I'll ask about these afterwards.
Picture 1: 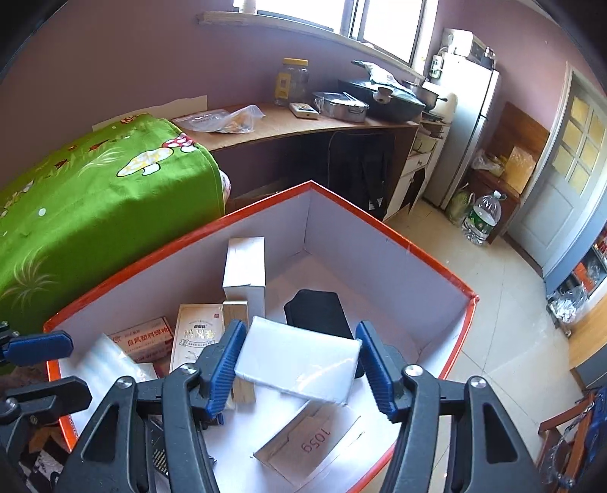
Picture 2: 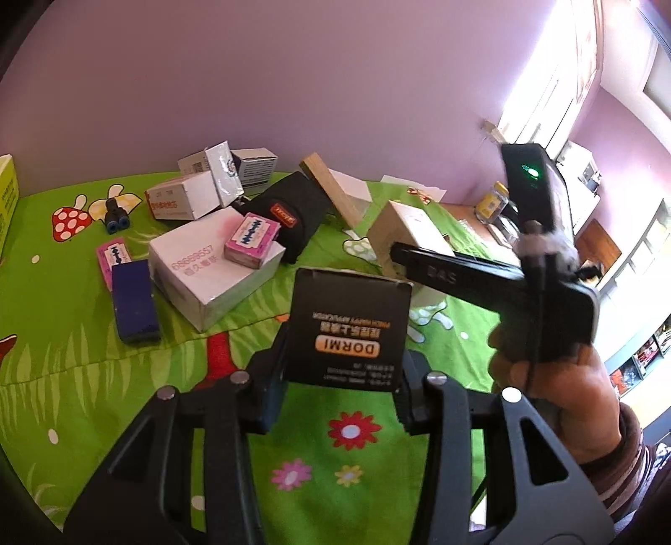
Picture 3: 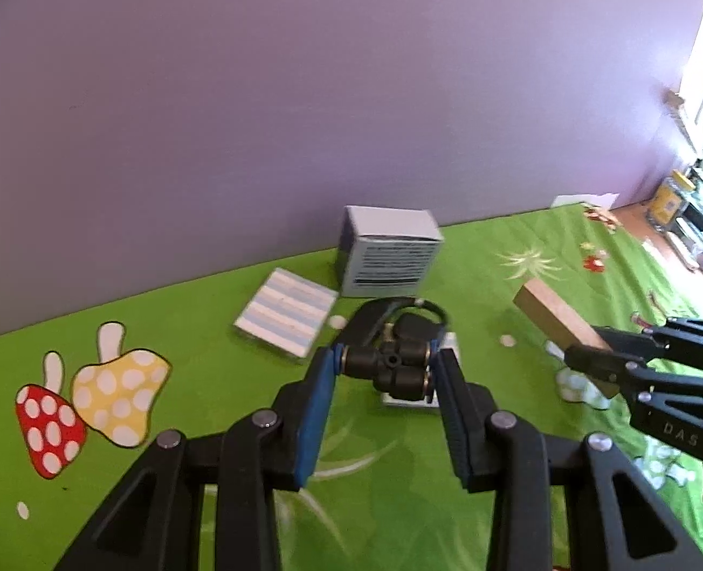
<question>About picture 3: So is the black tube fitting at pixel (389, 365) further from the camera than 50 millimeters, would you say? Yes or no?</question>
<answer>yes</answer>
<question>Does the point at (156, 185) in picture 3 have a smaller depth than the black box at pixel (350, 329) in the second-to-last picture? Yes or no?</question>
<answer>no</answer>
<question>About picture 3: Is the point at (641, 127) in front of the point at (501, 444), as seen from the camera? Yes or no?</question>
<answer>no</answer>
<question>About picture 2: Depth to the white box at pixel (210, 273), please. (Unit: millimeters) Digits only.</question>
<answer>156</answer>
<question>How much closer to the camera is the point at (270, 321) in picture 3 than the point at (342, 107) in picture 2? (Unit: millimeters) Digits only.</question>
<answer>152</answer>
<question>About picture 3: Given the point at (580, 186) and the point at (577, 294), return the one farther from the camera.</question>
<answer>point at (580, 186)</answer>
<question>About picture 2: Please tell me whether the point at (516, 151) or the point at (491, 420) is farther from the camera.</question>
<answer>point at (516, 151)</answer>
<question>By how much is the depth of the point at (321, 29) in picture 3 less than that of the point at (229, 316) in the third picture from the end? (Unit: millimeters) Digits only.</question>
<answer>69</answer>
